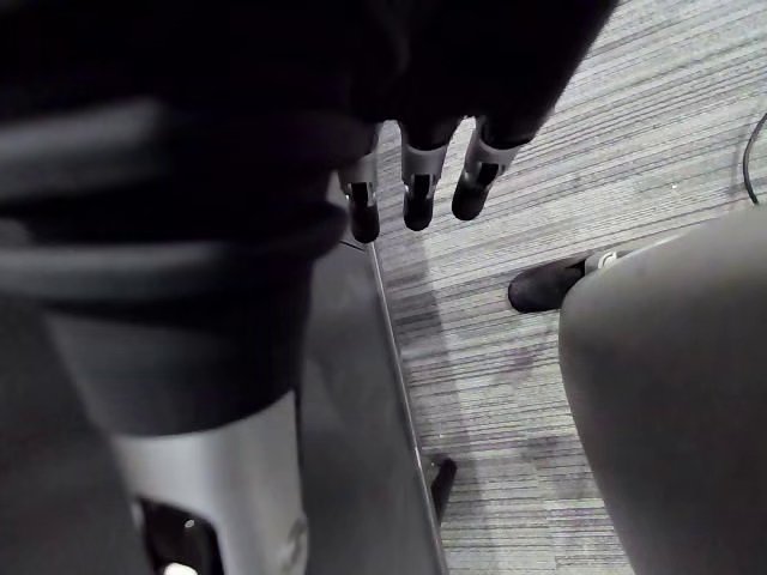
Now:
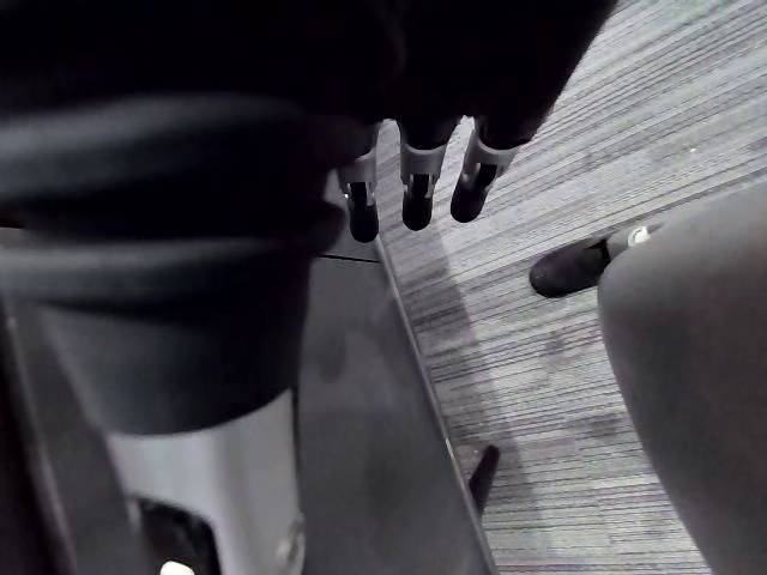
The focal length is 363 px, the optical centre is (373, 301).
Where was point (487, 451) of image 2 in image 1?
[444, 464]
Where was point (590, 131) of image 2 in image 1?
[581, 154]
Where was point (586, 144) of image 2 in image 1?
[576, 167]
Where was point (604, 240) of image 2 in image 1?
[583, 261]
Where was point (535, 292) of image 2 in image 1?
[510, 307]
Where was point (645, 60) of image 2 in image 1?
[640, 95]
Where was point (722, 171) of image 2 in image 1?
[698, 210]
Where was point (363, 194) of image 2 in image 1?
on the gripper
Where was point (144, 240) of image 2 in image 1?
on the gripper
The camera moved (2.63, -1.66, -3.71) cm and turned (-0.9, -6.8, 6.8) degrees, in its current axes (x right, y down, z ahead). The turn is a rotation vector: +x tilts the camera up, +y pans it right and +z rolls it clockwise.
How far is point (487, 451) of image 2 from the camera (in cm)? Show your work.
Same point in image 1: (444, 464)
Lens distortion: small
With the camera's turn undone = (444, 464) rotated by (0.9, 6.8, -6.8) degrees = (509, 450)
Shift in x = 509 - 487 = 22 px
Pixels from centre = 509 - 373 = 136 px
Depth = (focal length × move right - pixels from centre × move ahead) / shift = (363 × 2.63 - 136 × (-3.71)) / 22 = (954.69 - (-504.56)) / 22 = 1459.25 / 22 = 66.3 cm
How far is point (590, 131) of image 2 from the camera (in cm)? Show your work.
Same point in image 1: (581, 154)
Lens distortion: small
With the camera's turn undone = (581, 154) rotated by (0.9, 6.8, -6.8) degrees = (623, 107)
Shift in x = 623 - 590 = 33 px
Pixels from centre = 623 - 373 = 250 px
Depth = (focal length × move right - pixels from centre × move ahead) / shift = (363 × 2.63 - 250 × (-3.71)) / 33 = (954.69 - (-927.5)) / 33 = 1882.19 / 33 = 57.0 cm
